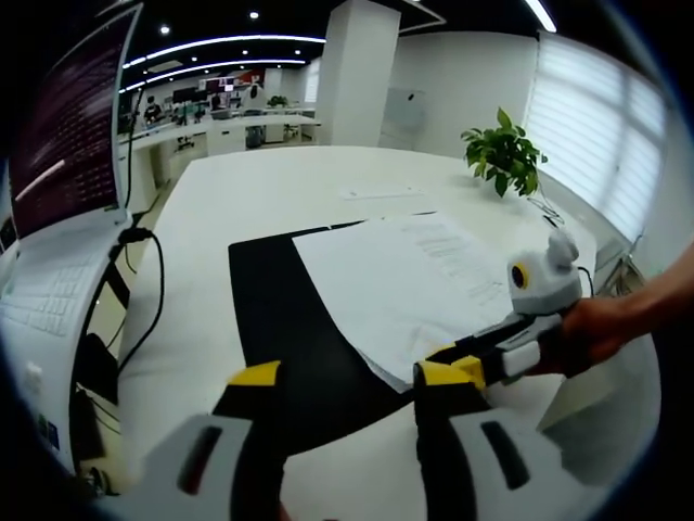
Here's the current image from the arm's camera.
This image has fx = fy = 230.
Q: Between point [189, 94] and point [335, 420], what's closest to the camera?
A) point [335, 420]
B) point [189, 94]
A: A)
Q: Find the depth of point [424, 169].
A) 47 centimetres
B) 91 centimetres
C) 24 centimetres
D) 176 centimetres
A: B)
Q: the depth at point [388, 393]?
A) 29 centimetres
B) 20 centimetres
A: B)
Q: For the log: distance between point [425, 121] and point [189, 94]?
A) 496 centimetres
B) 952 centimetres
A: A)
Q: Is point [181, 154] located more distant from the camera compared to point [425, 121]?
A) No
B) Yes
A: B)
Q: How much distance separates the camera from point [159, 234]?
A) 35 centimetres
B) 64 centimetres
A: A)
